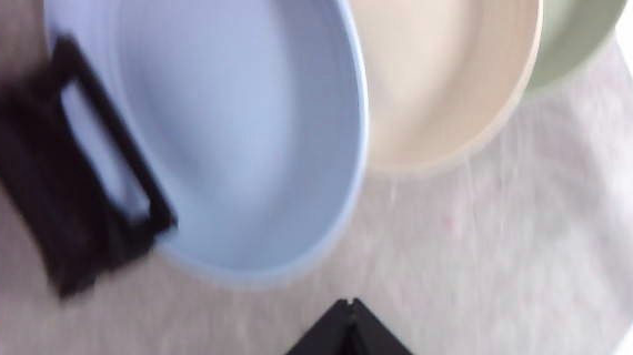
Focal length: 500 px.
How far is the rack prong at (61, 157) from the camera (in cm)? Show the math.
Physical size: about 12.1 cm
Endpoints: (18, 78), (123, 267)
Apparent size = sqrt((123 - 18)^2 + (267 - 78)^2) = 216 px
Distance = focal length * physical size / apparent size = 500 * 12.1 / 216 = 28.0 cm
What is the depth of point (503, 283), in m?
0.496
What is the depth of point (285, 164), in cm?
24.8
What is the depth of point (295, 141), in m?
0.241
